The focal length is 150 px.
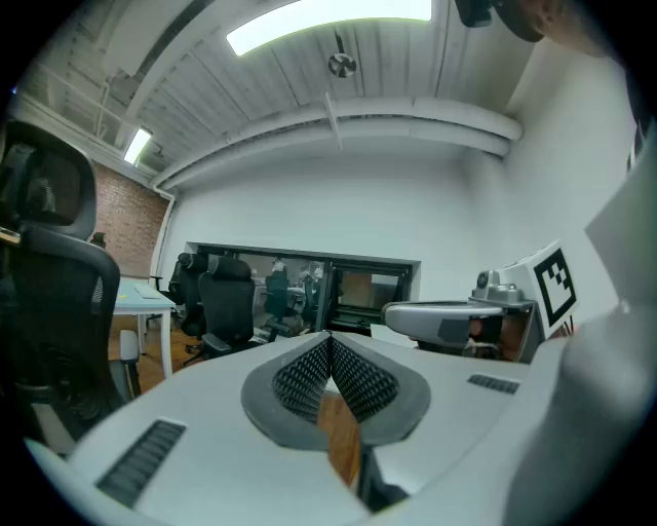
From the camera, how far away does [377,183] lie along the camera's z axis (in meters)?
1.518

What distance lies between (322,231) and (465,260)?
1457 millimetres

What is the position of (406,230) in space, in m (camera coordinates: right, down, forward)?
(0.737, -0.288, 1.389)

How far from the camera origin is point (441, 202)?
135.5 cm

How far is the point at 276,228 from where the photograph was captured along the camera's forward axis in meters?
1.659

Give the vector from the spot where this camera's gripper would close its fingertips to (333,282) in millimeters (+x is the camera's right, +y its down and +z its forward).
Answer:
(36, 194, 1659)

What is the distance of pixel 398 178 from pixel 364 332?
5.745 ft

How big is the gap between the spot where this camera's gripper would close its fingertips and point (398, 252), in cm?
142.3

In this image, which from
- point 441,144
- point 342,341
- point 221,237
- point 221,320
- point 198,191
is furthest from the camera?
point 198,191

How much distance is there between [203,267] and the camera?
127.2cm

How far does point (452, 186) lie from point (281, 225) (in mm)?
1954

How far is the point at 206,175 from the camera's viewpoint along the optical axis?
80.80 inches

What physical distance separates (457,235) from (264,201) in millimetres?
2182

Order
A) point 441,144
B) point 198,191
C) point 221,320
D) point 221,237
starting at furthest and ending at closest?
point 198,191 > point 221,237 > point 441,144 > point 221,320

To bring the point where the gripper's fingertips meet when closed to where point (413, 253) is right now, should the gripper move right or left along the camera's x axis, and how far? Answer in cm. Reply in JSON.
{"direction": "right", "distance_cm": 77.6}

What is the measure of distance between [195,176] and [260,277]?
2.251 m

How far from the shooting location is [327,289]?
1.690 metres

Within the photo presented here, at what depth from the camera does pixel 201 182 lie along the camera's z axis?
2206 millimetres

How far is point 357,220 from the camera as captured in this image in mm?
1493

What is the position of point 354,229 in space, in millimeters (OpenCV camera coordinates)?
(248, -302, 1484)

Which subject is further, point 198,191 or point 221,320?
point 198,191

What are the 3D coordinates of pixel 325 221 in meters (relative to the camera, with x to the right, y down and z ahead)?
(-0.034, -0.401, 1.556)

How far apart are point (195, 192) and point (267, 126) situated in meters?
2.192

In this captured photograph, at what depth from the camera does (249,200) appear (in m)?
1.822

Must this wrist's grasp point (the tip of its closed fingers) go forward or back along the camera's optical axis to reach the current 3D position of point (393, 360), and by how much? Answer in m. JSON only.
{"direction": "back", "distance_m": 0.049}

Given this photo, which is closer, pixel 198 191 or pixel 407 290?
pixel 407 290

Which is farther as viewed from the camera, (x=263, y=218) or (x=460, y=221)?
(x=263, y=218)
